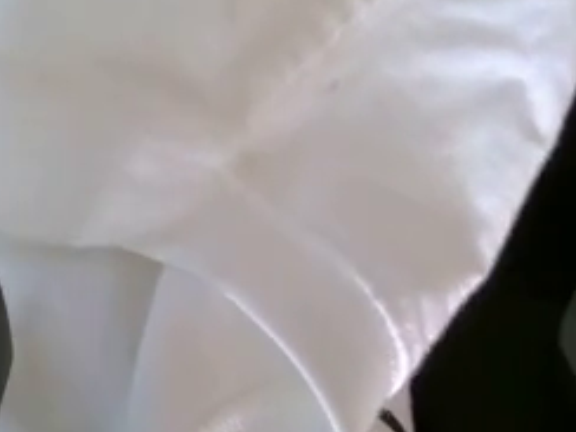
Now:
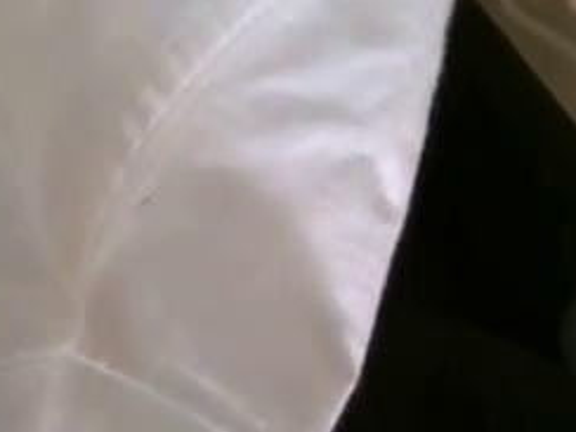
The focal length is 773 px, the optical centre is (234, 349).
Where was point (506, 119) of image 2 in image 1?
out of view
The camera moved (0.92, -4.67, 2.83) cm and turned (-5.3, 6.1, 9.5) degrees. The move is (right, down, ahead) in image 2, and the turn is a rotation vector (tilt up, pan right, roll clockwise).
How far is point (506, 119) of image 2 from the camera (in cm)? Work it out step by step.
In image 1: out of view, so can't triangulate
Estimated depth ≈ 29.7 cm
